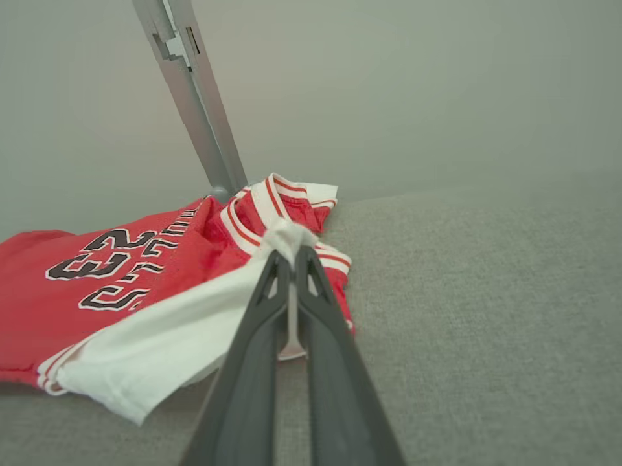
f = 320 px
### Given the point at (445, 178) and the point at (34, 263), return the one farther from the camera.
The point at (445, 178)

### Tell me how far into the scene the point at (410, 108) sits, measured from the camera. Report lengths in mm.
491 mm

### What depth does the camera see the point at (260, 216) at in mm?
258 mm

### Estimate depth: the point at (310, 83). Report lengths in mm.
467 mm

### So which is further, the point at (373, 186) or the point at (444, 17)?
The point at (373, 186)

### How far apart, point to point, are the point at (34, 263) and the point at (260, 216) in mm?
244 mm

